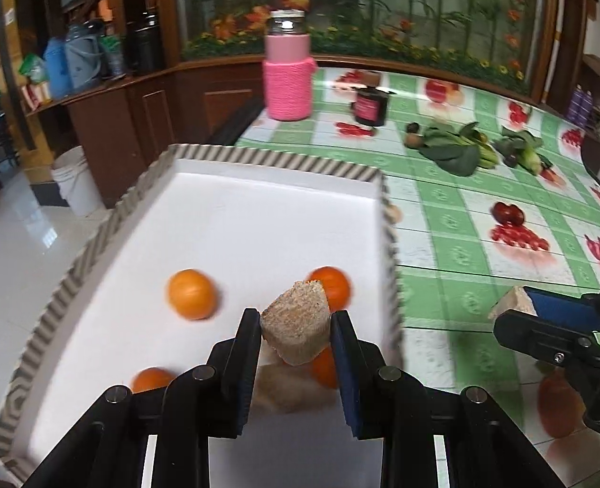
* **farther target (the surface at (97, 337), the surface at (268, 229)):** The surface at (268, 229).
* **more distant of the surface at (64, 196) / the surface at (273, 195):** The surface at (64, 196).
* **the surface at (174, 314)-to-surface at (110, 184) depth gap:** 117 centimeters.
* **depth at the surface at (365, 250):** 24 centimeters.
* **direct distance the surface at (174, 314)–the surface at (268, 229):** 11 centimeters.
